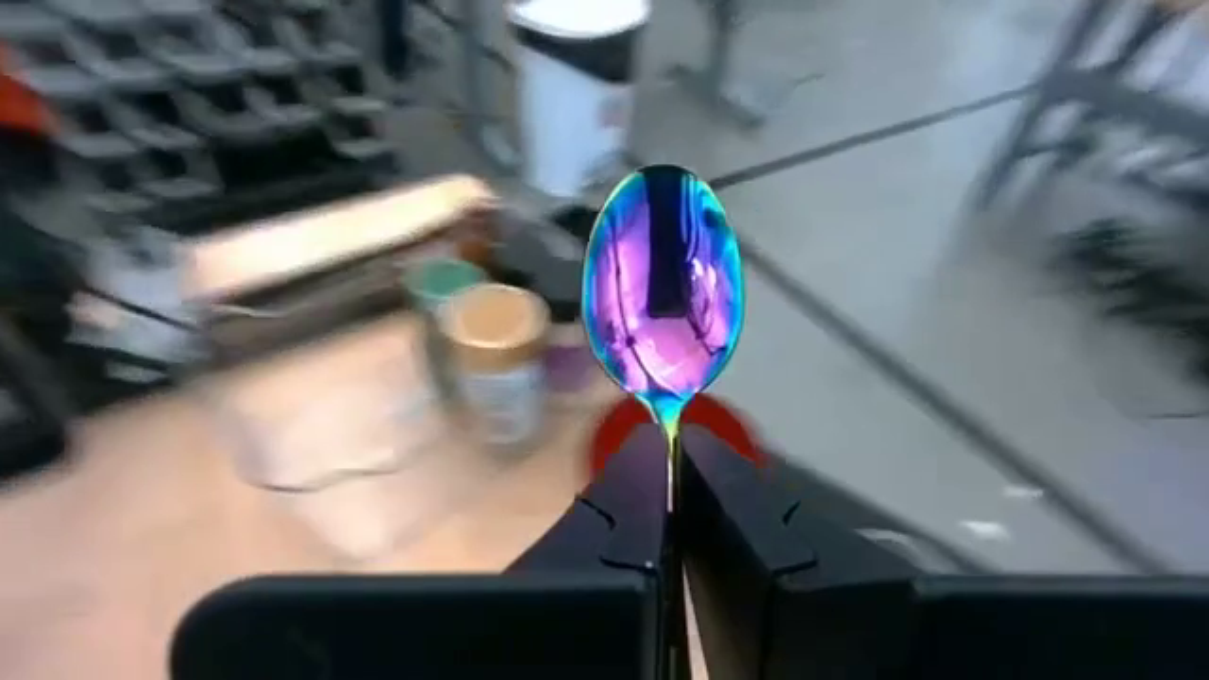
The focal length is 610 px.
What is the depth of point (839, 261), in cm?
204.3
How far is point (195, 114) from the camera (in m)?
1.679
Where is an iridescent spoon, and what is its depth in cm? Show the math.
Location: (662, 261)
Edges: (584, 322), (741, 322)
Apparent size = 741 − 584 = 157 px
True size ≈ 2.8 cm
Depth = focal length × true size / apparent size = 610 × 2.8 / 157 = 10.9 cm
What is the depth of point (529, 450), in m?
0.444
